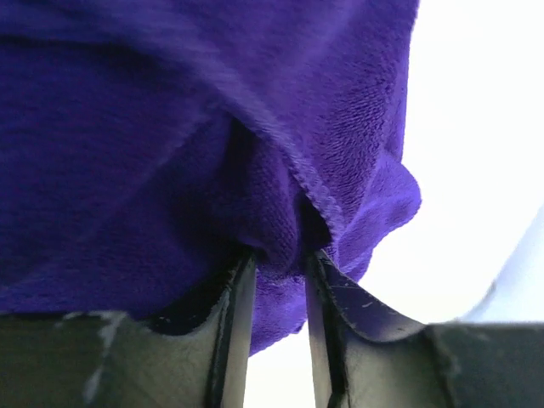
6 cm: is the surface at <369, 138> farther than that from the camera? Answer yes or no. Yes.
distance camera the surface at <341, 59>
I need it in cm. 12.2 cm from the camera.
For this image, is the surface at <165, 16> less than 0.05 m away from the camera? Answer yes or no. No.
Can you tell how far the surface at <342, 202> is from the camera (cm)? Approximately 13.6 cm.
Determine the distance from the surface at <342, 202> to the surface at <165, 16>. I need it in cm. I'd say 8.4 cm.
